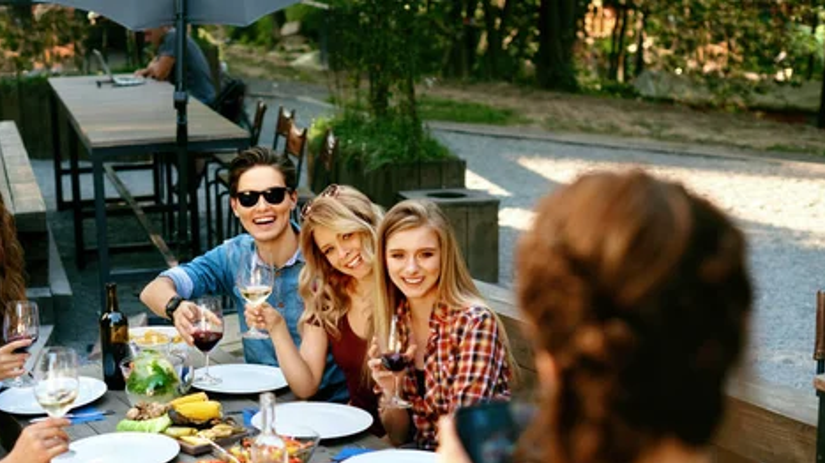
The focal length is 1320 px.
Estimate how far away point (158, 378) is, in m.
3.912
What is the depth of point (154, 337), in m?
4.203
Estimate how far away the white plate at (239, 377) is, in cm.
421.1
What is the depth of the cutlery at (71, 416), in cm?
392.0
